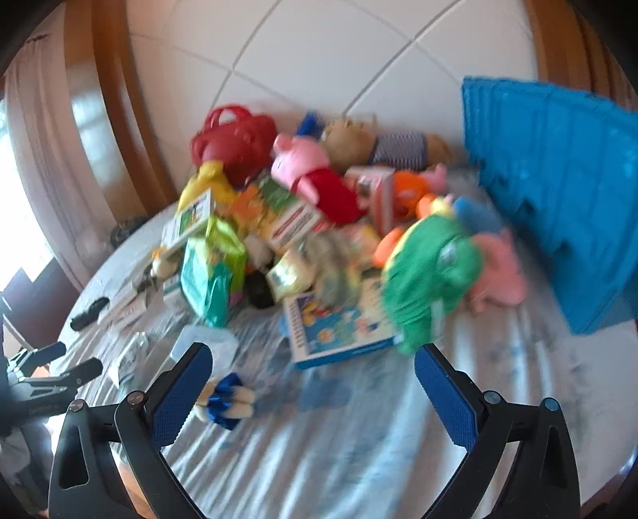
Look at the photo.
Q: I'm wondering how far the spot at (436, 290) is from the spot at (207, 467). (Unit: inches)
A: It comes to 11.6 in.
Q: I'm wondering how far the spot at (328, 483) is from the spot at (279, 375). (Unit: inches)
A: It comes to 5.4 in.
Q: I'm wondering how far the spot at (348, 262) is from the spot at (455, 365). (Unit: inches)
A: It comes to 6.8 in.
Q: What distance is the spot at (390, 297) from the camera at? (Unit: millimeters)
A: About 225 mm.
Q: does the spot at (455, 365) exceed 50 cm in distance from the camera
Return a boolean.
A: False
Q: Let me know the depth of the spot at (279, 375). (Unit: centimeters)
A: The depth is 26.9 cm.
